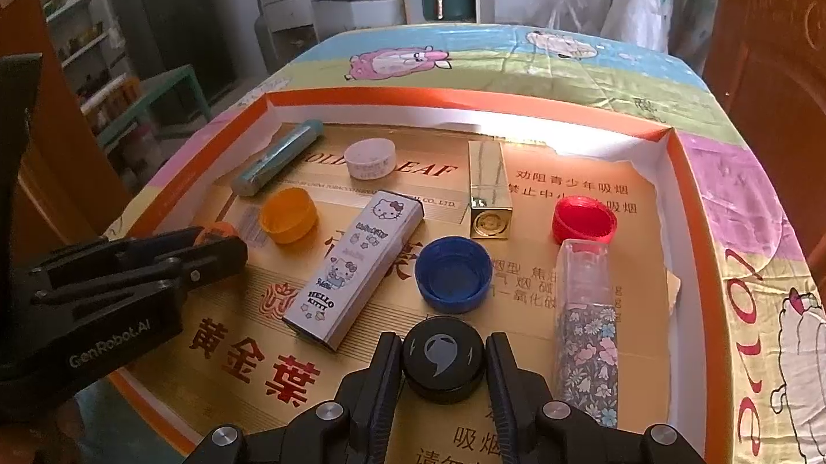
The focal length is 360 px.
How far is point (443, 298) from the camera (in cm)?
13.5
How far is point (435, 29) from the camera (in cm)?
43.1
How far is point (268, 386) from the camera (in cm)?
12.5
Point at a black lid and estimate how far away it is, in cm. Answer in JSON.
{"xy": [441, 351], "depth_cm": 11.7}
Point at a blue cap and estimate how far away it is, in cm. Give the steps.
Location: (454, 268)
Edges: (415, 275), (491, 275)
Size in the image = 491 - 415 = 76 px
Actual size: about 3.0 cm
Distance = focal length * actual size / size in the image = 360 * 3.0 / 76 = 14.2 cm
